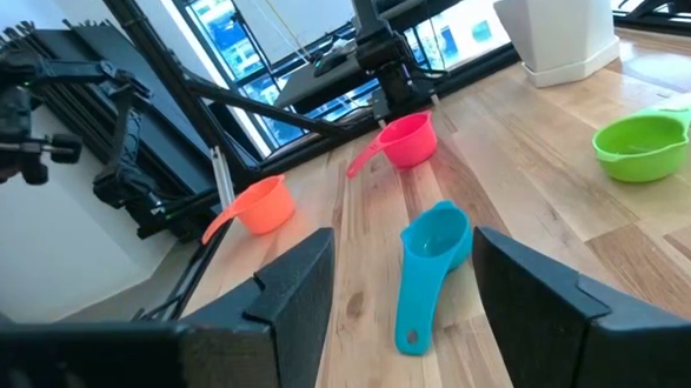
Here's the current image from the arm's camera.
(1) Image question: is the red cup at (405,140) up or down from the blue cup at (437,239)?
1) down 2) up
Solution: 2
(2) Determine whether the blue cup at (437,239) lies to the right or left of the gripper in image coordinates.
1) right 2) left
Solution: 1
